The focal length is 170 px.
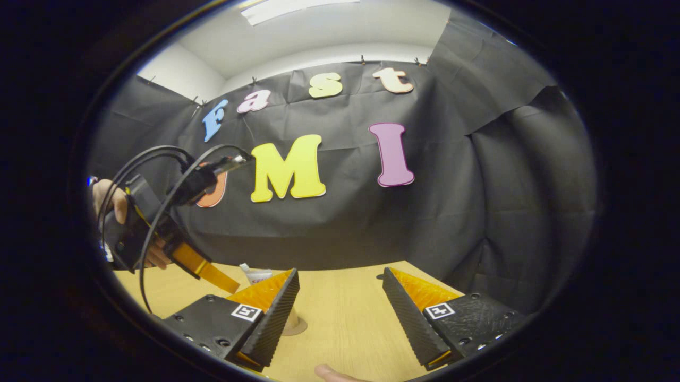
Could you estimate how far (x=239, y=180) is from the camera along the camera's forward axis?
74.0 centimetres

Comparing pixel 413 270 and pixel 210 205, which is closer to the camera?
pixel 413 270

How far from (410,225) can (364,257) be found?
9.56 inches

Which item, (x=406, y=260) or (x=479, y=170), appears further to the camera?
(x=406, y=260)

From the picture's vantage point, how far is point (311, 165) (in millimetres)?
733

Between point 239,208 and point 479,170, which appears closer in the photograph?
point 479,170

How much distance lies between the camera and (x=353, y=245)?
66.4cm

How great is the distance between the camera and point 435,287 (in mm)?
93

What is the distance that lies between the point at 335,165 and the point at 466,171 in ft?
1.824

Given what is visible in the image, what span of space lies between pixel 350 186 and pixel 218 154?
0.826m

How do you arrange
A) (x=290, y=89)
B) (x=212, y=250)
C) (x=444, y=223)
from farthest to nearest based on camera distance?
(x=290, y=89) > (x=212, y=250) > (x=444, y=223)

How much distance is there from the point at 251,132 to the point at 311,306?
984 millimetres

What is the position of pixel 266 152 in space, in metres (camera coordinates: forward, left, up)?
(0.773, 0.381, 0.245)

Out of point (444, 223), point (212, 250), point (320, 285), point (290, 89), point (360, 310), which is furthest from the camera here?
point (290, 89)

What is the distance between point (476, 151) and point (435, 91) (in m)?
0.427

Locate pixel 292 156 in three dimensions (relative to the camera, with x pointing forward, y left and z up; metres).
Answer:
(0.756, 0.230, 0.208)

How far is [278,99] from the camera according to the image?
0.861 meters

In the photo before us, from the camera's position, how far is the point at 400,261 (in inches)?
25.63

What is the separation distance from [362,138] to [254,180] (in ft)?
1.819

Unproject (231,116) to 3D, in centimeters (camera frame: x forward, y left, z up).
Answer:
(86.7, 76.6, 61.5)

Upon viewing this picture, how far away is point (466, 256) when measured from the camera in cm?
53.2

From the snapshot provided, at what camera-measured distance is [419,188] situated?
63.0 cm

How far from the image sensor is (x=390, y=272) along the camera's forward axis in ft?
0.441
